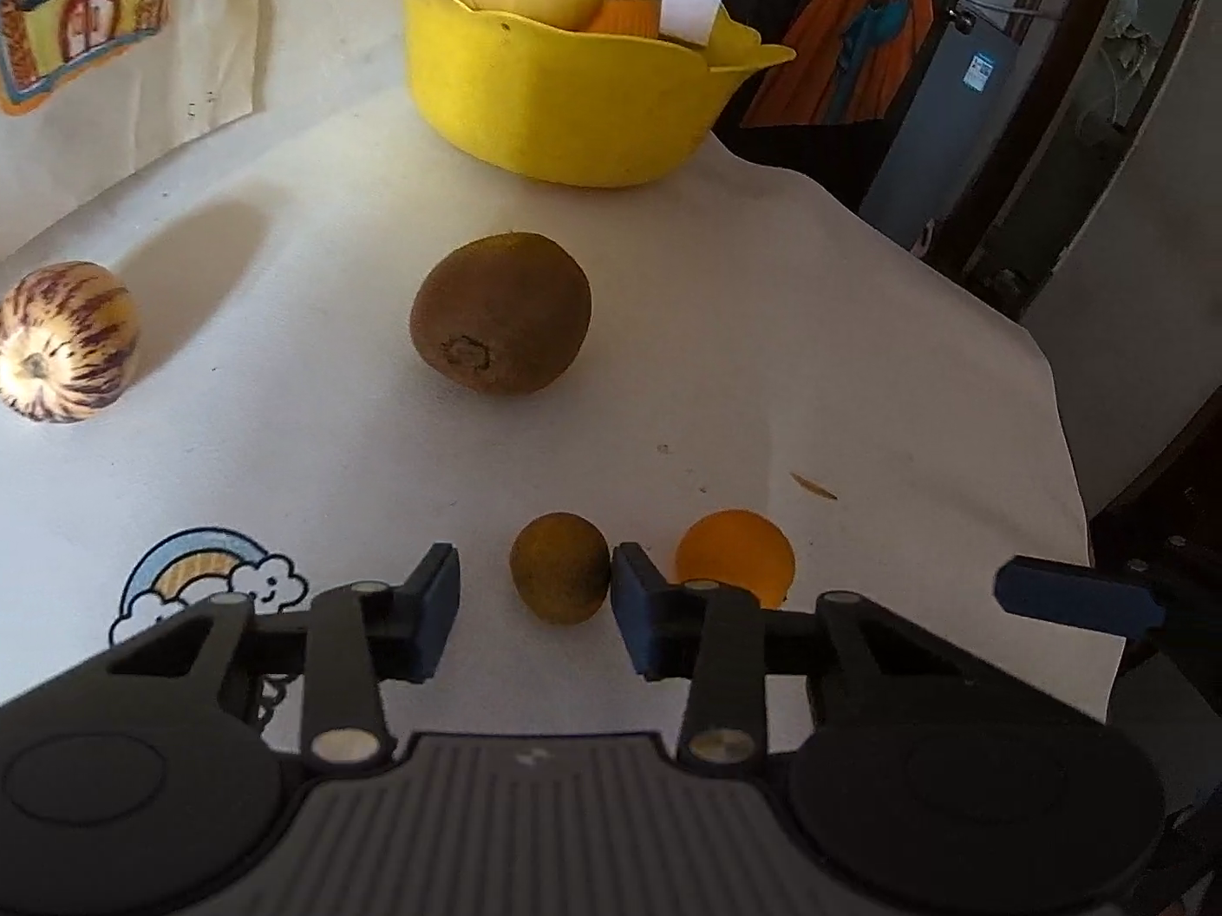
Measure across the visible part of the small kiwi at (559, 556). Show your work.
Real size ≈ 3.0 cm
Opposite edges: (559, 512), (559, 625)
Apparent size = 625 − 512 = 113 px
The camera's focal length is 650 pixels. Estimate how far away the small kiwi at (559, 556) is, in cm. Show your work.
Depth = focal length × real size / apparent size = 650 × 3.0 / 113 = 17.3 cm
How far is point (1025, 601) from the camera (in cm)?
14.5
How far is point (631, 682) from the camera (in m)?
0.163
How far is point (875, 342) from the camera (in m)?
0.302
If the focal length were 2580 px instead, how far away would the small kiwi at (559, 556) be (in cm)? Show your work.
Depth = focal length × real size / apparent size = 2580 × 3.0 / 113 = 68.5 cm
